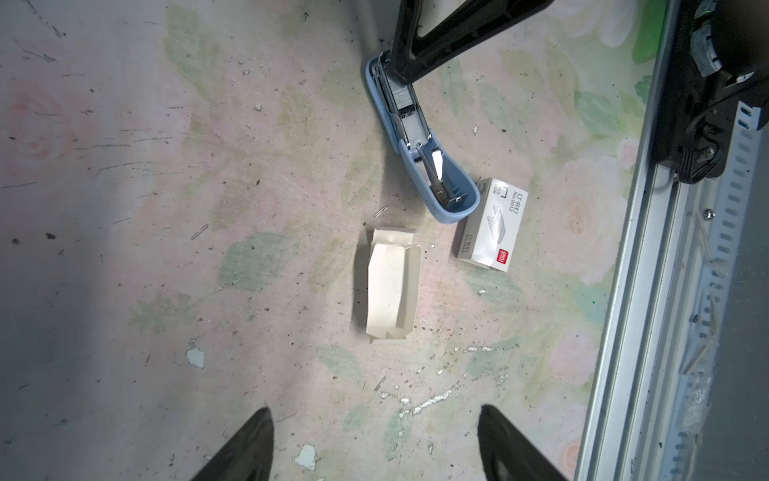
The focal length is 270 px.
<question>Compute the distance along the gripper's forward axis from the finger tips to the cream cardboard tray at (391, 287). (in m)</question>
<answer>Looks like 0.098 m.</answer>
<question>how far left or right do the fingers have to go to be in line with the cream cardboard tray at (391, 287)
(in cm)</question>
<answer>1.3 cm right, roughly.</answer>
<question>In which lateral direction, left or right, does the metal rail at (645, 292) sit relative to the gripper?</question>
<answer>It's right for the metal rail at (645, 292).</answer>
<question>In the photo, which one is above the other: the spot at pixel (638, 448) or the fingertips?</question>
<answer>The fingertips appear above the spot at pixel (638, 448) in the photo.</answer>
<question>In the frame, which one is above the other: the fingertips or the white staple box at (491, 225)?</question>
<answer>In the frame, the white staple box at (491, 225) is above the fingertips.</answer>
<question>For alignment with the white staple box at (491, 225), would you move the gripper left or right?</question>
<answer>Hmm, right.</answer>
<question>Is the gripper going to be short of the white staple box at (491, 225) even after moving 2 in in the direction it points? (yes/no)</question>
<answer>yes</answer>
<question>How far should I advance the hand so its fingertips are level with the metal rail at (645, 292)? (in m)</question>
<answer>Roughly 0.136 m.</answer>
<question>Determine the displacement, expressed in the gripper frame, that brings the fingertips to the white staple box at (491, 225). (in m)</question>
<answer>Shift 0.081 m right, 0.027 m up and 0.110 m forward.</answer>
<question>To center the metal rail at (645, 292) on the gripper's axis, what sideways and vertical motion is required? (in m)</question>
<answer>The in-plane displacement from the gripper axis to the metal rail at (645, 292) amounts to 0.240 m right and 0.039 m down.</answer>
